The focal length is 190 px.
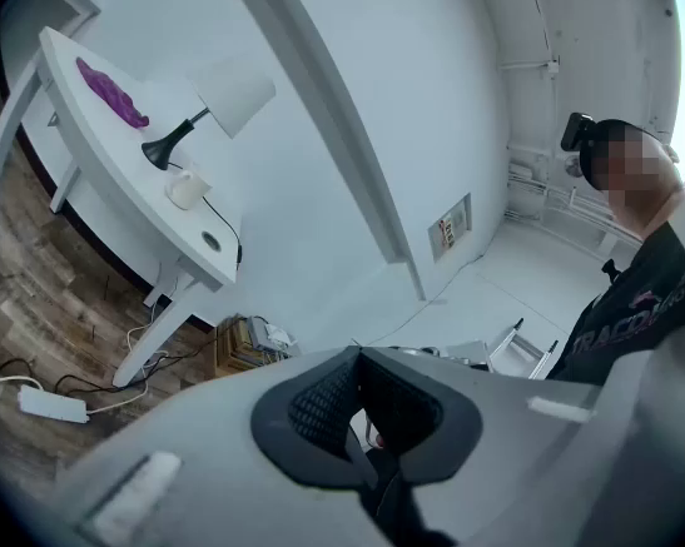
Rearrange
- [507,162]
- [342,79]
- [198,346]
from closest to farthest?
[342,79] < [198,346] < [507,162]

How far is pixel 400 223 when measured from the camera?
1139mm

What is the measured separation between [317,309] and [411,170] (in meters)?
1.12

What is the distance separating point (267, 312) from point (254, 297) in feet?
0.49

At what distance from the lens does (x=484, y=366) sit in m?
0.16

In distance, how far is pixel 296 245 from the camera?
106.2cm

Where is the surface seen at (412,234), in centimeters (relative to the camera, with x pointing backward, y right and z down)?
(-122.7, 48.0, -26.3)

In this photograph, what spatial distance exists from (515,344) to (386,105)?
2.02 m

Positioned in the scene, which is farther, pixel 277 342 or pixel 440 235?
pixel 440 235

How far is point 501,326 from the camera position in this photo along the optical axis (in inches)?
55.50

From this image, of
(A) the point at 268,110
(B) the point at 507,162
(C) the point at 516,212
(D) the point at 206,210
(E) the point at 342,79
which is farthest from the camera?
(C) the point at 516,212

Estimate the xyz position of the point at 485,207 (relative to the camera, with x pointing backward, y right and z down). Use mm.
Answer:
(-1530, 1423, -642)

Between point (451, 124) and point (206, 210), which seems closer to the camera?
point (206, 210)

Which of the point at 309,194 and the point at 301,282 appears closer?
the point at 309,194

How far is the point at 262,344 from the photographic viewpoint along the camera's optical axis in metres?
0.98

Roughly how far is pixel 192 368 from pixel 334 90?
155.0cm

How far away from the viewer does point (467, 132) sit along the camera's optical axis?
96.9cm

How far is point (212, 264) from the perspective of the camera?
1.233 ft

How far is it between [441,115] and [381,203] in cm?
68.0

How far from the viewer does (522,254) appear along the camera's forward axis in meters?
1.63

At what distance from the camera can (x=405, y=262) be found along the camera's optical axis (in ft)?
4.85

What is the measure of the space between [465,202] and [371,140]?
1111 mm

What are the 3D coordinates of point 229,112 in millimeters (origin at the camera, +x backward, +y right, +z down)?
(-310, -265, -359)
